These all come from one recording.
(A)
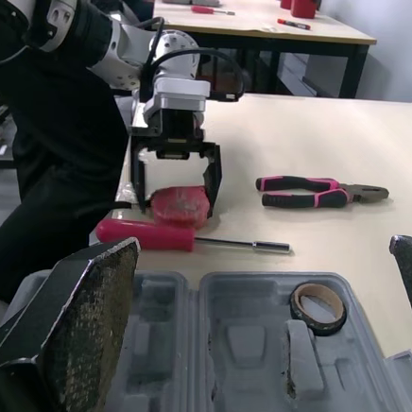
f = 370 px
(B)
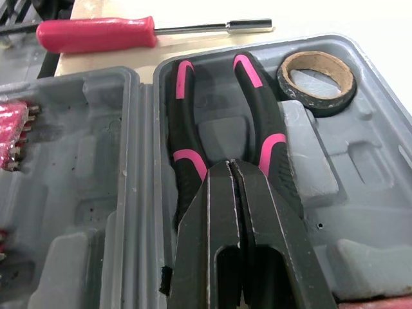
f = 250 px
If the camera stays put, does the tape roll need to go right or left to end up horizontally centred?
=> left
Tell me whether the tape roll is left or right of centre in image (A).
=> right
